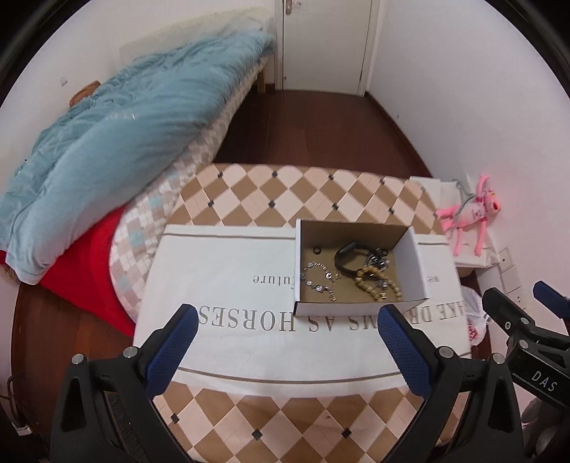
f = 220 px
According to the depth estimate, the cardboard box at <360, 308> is 259 mm from the camera.
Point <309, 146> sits 1261 mm from the camera.
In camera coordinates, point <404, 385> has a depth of 237 mm.
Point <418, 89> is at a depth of 971 mm.
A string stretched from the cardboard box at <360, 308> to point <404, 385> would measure 151 mm.
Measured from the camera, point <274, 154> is 1205 mm away.
